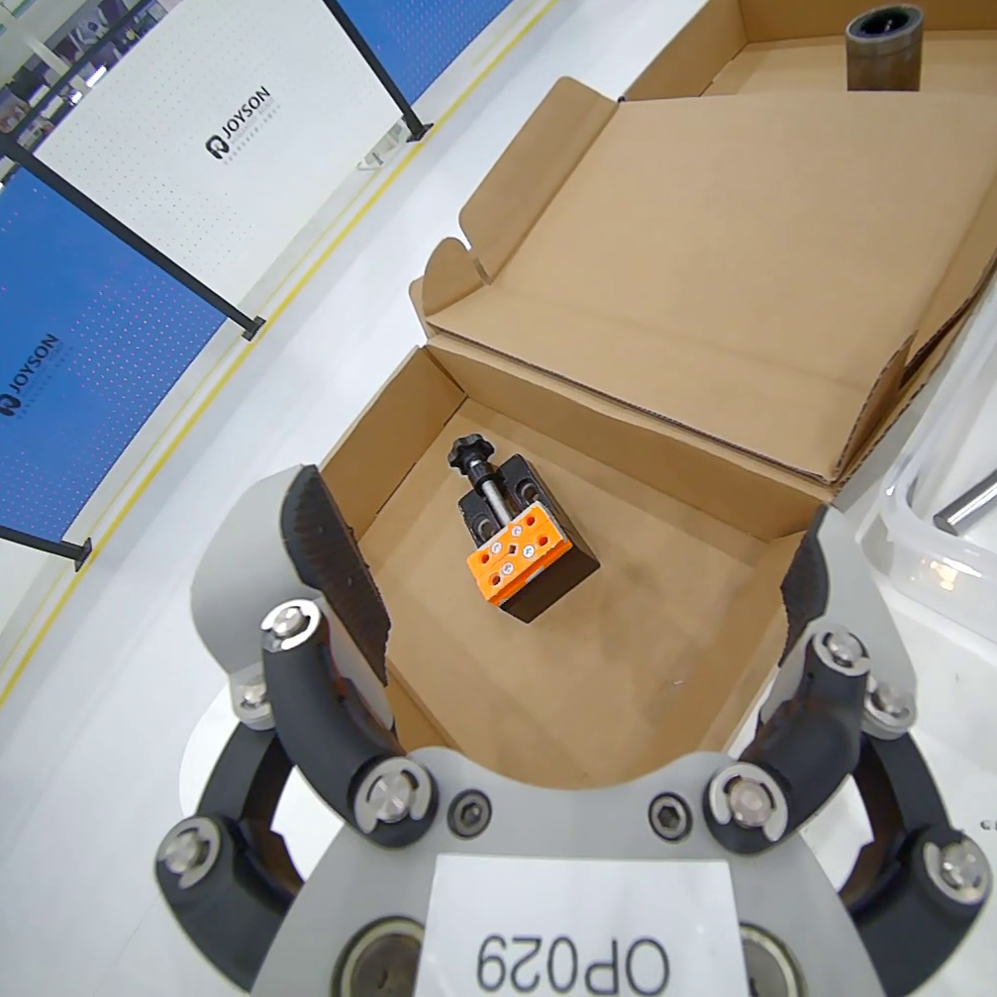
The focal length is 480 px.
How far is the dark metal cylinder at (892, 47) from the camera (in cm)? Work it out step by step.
Real size ≈ 5.1 cm
Edges: (846, 47), (922, 47)
Apparent size = 922 - 846 = 76 px
Depth = focal length * real size / apparent size = 480 * 5.1 / 76 = 32.2 cm
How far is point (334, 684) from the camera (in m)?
0.075
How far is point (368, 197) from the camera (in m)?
2.420
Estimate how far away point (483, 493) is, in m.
0.323
